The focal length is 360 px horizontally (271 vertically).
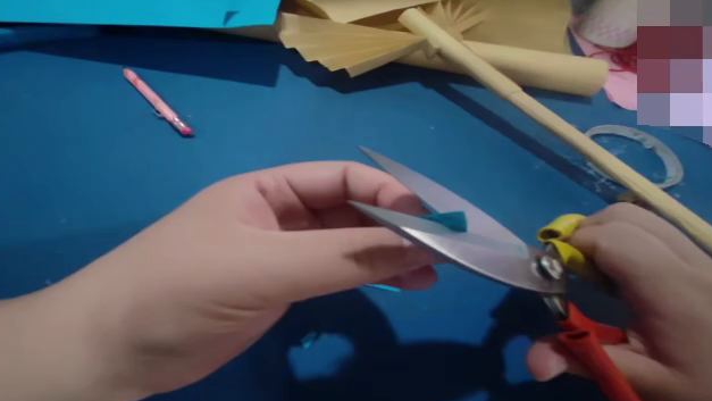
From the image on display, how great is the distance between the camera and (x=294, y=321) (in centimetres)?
17.4

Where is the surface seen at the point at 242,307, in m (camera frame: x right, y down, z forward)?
(-0.027, 0.034, 0.082)

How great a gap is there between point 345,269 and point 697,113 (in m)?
0.392

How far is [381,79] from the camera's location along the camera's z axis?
1.042 ft

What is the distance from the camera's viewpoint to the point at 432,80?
329 mm

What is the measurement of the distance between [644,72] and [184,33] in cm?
40.1

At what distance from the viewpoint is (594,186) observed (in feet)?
0.920

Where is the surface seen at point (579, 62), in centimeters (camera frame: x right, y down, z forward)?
(19.8, -16.0, 33.8)

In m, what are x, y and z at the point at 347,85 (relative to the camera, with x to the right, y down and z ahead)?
(-0.008, -0.126, 0.308)

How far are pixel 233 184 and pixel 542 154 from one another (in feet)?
0.866

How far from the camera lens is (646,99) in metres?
0.334

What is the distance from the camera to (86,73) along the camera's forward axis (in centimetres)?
26.2

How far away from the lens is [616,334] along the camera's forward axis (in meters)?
0.147

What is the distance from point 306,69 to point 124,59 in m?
0.139

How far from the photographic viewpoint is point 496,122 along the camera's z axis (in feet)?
1.015

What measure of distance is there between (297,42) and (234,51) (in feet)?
0.192

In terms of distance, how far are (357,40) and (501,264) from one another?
275 millimetres

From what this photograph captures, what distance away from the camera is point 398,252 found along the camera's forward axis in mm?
94
